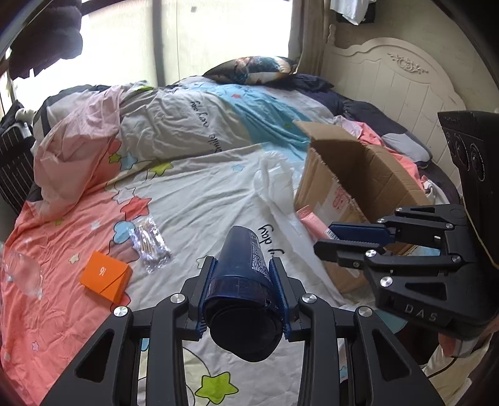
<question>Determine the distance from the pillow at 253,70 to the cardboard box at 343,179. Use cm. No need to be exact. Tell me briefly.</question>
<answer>I'd say 62 centimetres.</answer>
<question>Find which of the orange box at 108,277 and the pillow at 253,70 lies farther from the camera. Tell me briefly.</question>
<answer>The pillow is the farther one.</answer>
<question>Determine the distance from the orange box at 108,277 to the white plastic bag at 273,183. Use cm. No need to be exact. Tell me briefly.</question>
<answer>Looks like 38 centimetres.</answer>
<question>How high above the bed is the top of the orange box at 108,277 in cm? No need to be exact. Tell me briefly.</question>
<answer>It reaches 2 centimetres.</answer>
